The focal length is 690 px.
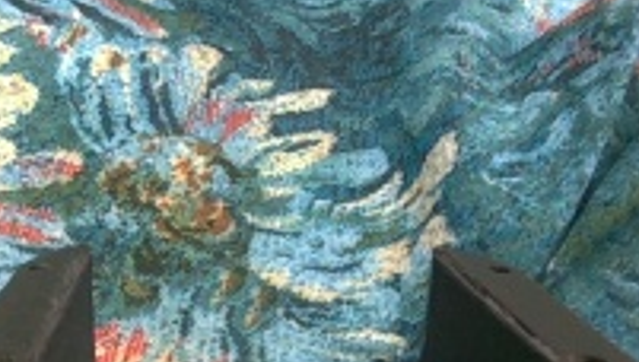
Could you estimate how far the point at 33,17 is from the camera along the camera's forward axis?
0.561 feet

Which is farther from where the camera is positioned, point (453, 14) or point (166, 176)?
point (453, 14)

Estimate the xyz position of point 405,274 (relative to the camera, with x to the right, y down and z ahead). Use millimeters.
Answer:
(16, 19, 139)

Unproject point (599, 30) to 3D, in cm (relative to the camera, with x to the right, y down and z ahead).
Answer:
(5.8, -3.1, 16.4)

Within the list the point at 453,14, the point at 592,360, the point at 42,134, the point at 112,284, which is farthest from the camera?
the point at 453,14

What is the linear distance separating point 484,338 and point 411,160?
0.257ft

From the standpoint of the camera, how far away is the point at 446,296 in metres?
0.10

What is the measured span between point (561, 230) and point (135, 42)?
0.11 metres

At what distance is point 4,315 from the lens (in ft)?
0.25

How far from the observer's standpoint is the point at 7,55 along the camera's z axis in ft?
0.53

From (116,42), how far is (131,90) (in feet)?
0.05

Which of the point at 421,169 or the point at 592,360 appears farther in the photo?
the point at 421,169

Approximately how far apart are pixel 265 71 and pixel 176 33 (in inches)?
1.00

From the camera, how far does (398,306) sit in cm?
13.5

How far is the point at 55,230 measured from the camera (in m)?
0.14

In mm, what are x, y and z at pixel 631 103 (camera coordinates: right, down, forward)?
(64, -16, 161)

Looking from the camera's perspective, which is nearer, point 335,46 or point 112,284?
point 112,284

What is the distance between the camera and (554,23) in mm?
172

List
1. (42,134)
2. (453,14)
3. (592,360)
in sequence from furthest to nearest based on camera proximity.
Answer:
(453,14) → (42,134) → (592,360)

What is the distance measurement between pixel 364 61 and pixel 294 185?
1.63 inches

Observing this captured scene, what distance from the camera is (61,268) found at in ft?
0.30

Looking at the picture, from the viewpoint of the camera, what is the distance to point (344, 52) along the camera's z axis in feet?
0.60

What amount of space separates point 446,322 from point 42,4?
13.4 centimetres
